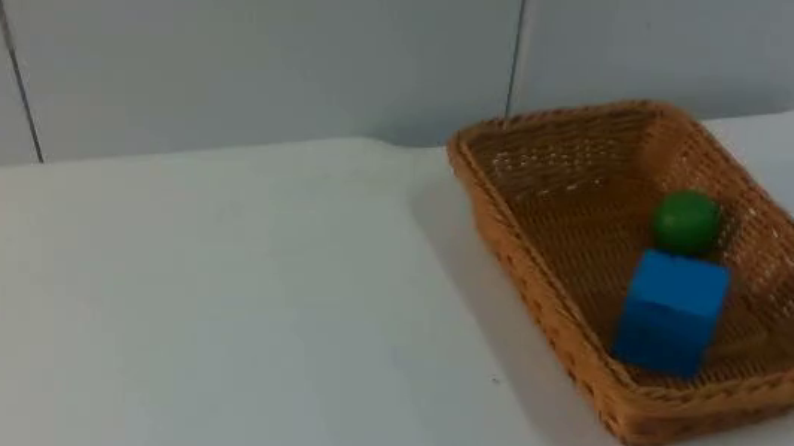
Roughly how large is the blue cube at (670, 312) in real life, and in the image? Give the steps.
True size ≈ 6.8 cm
Edges: (655, 369), (686, 259)
Size in pixels = √((686 − 655)² + (369 − 259)²) = 114 px
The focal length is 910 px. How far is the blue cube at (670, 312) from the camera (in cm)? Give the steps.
Distance = focal length × true size ÷ size in pixels = 910 × 6.8 ÷ 114 = 54.3 cm
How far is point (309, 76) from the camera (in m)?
0.75
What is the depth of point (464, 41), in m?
0.75
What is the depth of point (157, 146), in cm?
76.8
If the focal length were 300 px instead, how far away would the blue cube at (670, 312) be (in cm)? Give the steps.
Distance = focal length × true size ÷ size in pixels = 300 × 6.8 ÷ 114 = 17.9 cm
